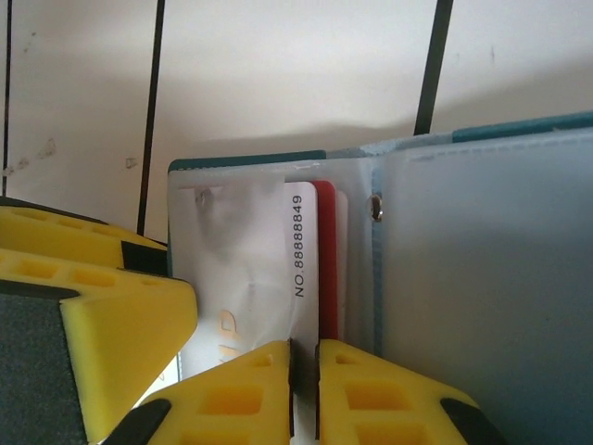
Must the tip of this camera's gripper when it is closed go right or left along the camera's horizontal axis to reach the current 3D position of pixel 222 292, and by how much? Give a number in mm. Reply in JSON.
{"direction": "left", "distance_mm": 23}

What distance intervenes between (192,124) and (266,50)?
0.037m

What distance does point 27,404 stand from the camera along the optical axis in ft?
0.240

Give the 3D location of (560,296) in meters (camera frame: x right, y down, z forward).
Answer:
(0.047, 0.012, 0.065)

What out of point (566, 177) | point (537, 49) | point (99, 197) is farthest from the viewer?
point (99, 197)

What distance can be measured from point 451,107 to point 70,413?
113mm

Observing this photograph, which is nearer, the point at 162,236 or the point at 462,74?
the point at 462,74

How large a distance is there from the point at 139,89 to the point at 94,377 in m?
0.108

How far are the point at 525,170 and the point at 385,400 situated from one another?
51 millimetres

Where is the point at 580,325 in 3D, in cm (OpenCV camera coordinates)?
(4.9, 1.7, 6.3)

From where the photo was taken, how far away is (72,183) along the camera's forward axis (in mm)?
162

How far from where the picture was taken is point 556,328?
6.5 centimetres

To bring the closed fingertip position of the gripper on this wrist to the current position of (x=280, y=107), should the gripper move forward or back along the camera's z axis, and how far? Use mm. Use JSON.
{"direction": "forward", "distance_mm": 21}

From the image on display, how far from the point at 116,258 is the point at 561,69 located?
13.7 centimetres

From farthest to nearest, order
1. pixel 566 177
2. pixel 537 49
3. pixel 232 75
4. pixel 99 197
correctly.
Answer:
pixel 99 197, pixel 232 75, pixel 537 49, pixel 566 177

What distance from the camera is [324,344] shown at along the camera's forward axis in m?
0.085

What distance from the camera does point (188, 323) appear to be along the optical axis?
107mm

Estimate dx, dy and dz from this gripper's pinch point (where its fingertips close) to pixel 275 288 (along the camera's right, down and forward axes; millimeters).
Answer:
(-7, -18, 2)

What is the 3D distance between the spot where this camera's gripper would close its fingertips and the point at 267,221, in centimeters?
3.7

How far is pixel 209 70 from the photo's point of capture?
0.412 ft

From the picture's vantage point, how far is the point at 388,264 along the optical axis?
8.6 cm

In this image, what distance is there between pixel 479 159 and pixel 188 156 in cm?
9.7

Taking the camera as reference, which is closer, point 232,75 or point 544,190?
point 544,190

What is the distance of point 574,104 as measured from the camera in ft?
0.268

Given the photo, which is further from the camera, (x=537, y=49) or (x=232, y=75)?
(x=232, y=75)

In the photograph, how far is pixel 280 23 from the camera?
0.370 feet

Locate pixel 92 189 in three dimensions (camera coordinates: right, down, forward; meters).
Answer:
(-0.088, -0.016, 0.156)
